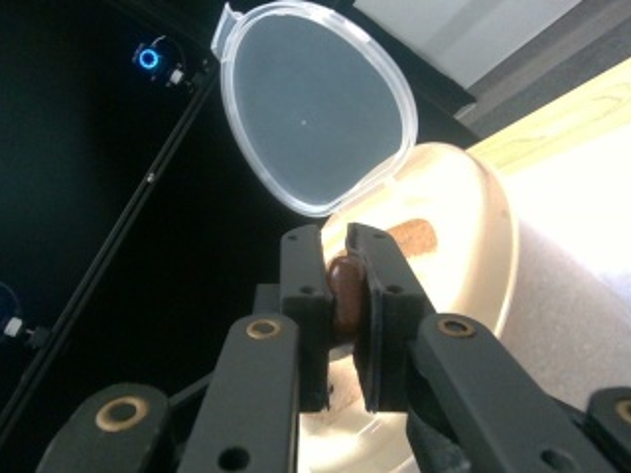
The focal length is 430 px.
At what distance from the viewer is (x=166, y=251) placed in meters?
1.26

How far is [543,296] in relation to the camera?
7.72 inches

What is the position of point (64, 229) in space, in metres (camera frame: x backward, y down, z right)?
(-1.148, -0.019, -0.696)

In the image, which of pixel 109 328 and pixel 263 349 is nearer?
pixel 263 349

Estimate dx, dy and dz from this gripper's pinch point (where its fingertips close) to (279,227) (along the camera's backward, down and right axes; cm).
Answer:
(-134.8, -3.7, -13.0)

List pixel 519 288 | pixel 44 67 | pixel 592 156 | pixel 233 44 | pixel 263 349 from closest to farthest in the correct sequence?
1. pixel 263 349
2. pixel 519 288
3. pixel 233 44
4. pixel 592 156
5. pixel 44 67

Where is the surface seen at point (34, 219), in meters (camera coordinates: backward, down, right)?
(-1.118, -0.046, -0.761)

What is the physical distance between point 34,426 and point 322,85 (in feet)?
3.86

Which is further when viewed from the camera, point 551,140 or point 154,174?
point 154,174

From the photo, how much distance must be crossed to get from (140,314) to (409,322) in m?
1.24

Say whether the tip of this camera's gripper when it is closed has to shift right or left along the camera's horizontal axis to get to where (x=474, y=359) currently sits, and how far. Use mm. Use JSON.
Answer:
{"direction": "right", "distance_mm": 20}

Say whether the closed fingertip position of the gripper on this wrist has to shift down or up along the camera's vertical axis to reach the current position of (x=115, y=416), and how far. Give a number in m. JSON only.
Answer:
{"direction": "down", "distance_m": 0.018}

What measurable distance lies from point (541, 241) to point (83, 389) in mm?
1197

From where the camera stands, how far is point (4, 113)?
44.76 inches

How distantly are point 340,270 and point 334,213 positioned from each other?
0.748ft

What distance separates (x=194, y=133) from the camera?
1.39m

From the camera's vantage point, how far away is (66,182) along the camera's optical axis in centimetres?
117.6

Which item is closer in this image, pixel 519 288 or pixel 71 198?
pixel 519 288

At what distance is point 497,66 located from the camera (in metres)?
2.04

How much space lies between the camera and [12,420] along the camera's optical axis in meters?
1.00

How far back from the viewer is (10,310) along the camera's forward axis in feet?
3.44

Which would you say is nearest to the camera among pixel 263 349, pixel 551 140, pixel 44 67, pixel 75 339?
pixel 263 349

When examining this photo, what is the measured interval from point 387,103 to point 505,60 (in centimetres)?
209.8

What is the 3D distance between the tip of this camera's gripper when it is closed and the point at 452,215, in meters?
0.10

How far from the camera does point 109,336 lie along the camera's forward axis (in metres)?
1.14

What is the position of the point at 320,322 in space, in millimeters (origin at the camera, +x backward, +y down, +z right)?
(-81, 16, 1)

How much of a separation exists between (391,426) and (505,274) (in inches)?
2.96
